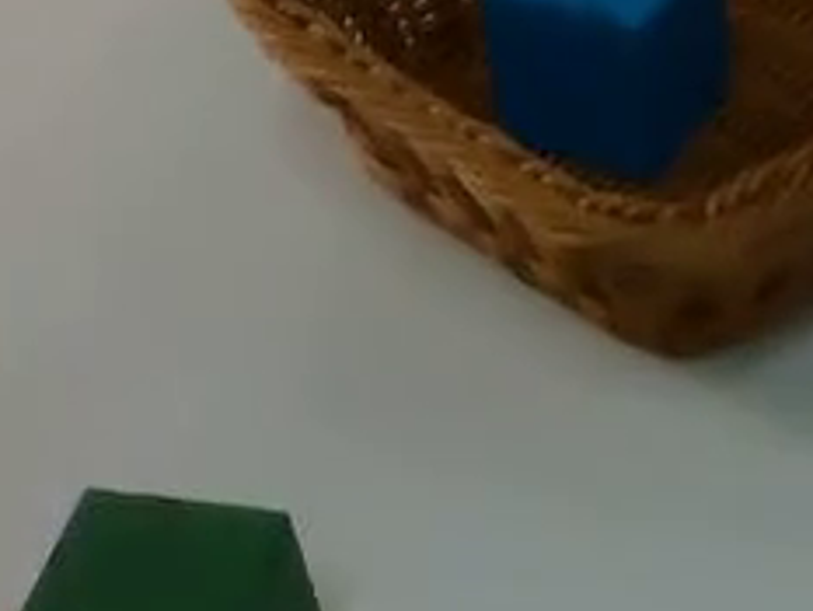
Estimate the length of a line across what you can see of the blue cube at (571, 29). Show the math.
Real span ≈ 7.3 cm
Opposite edges: (482, 5), (728, 72)
Apparent span = √((728 − 482)² + (72 − 5)²) = 255 px
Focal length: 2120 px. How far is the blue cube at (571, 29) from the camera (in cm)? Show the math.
Distance from the camera = focal length × real span ÷ apparent span = 2120 × 7.3 ÷ 255 = 60.7 cm
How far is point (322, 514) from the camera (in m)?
0.534
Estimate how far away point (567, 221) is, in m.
0.504
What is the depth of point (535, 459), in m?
0.543
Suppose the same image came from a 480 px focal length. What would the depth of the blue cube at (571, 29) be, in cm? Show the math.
Distance from the camera = focal length × real span ÷ apparent span = 480 × 7.3 ÷ 255 = 13.7 cm
